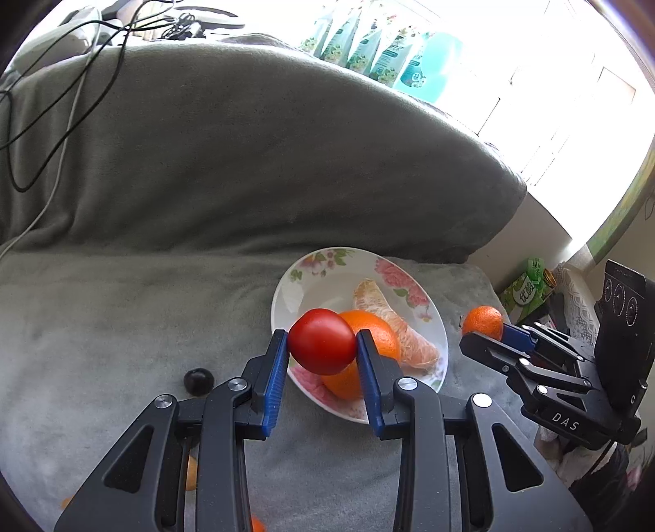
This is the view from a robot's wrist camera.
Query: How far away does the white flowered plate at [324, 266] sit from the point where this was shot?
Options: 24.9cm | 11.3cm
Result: 24.9cm
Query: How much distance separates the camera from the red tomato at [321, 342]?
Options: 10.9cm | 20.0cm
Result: 10.9cm
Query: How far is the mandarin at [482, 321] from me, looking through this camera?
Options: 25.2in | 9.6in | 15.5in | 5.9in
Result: 5.9in
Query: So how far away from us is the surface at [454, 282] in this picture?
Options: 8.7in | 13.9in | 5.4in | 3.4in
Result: 13.9in
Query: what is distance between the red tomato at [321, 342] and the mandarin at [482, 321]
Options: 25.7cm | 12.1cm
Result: 12.1cm
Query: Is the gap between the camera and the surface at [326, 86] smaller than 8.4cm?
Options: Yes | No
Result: No
